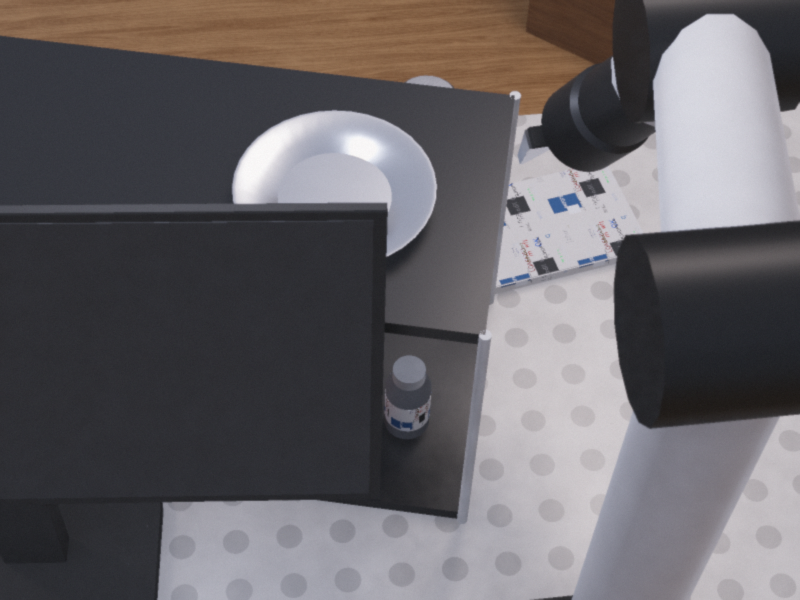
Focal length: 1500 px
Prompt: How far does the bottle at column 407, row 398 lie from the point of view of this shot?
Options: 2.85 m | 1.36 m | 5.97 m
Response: 1.36 m

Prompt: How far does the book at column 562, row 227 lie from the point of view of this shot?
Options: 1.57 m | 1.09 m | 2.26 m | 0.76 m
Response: 1.57 m

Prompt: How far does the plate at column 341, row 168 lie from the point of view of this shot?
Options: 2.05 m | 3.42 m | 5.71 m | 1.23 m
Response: 1.23 m

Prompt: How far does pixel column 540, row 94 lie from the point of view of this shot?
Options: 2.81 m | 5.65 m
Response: 2.81 m

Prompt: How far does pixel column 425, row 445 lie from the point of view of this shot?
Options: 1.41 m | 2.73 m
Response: 1.41 m

